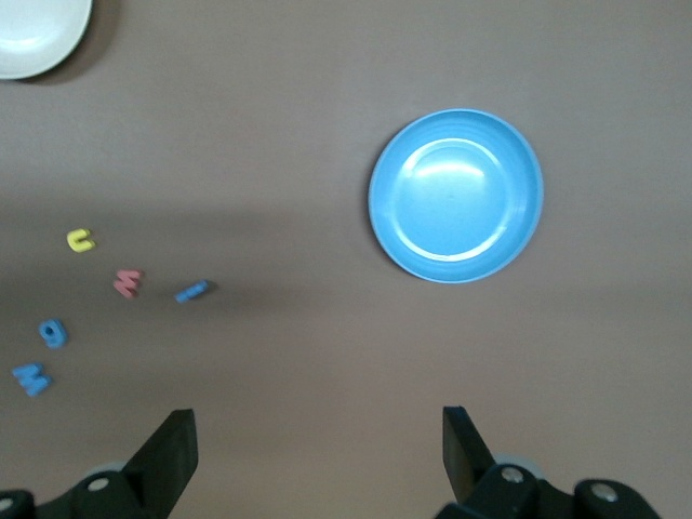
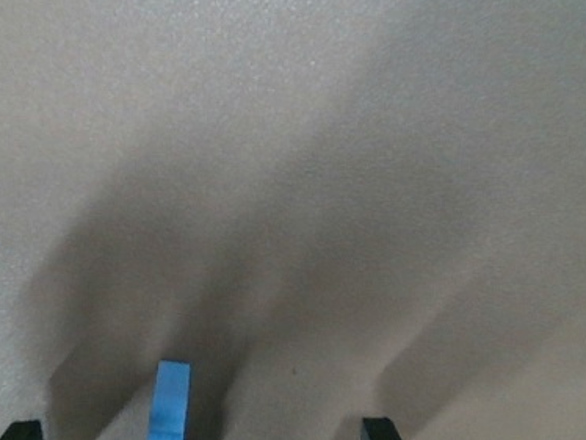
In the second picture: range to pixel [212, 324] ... 0.150m.
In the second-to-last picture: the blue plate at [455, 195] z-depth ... 0.493m.
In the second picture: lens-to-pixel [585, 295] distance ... 0.157m.
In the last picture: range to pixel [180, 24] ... 0.135m.
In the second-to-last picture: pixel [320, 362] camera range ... 0.534m.
